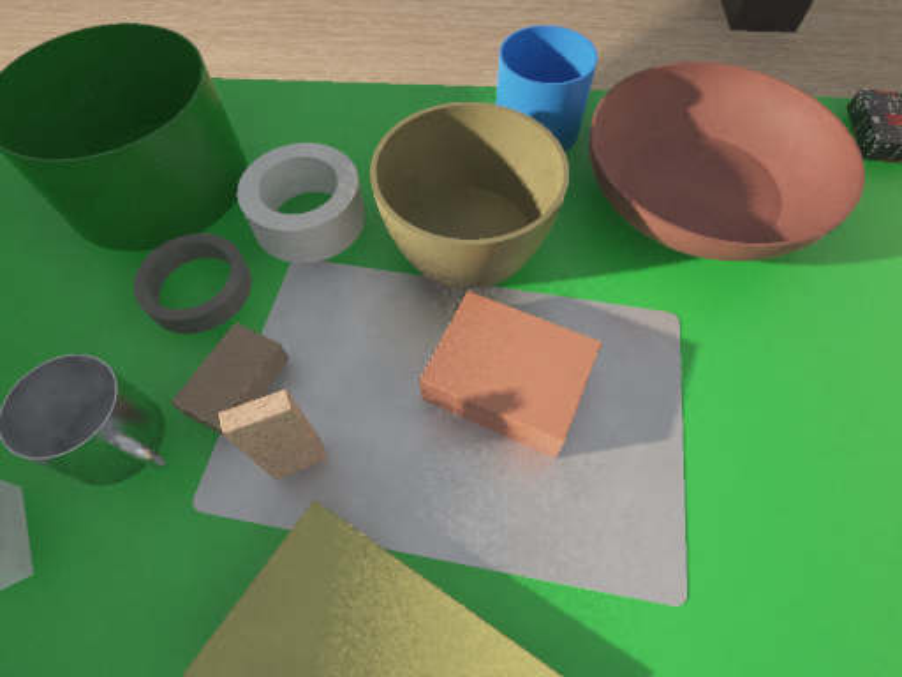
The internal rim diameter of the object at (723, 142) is 24.7cm.
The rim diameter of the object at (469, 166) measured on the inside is 16.2cm.
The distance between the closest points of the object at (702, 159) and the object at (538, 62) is 1.6cm.
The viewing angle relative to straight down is 29°.
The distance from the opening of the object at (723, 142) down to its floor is 5.8cm.
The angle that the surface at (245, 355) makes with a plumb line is 90°.
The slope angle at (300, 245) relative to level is 90°.
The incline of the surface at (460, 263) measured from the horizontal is 81°.
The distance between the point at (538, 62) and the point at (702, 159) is 21.0cm.
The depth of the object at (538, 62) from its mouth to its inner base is 8.4cm.
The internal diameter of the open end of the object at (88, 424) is 7.7cm.
